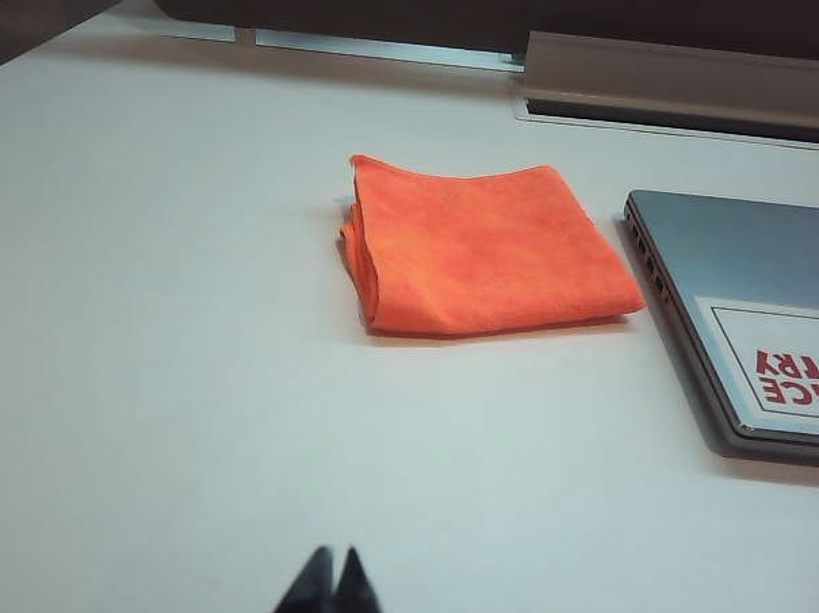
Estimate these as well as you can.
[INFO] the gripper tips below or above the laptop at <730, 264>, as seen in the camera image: below
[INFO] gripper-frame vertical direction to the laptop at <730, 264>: down
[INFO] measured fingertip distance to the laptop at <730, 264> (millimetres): 349
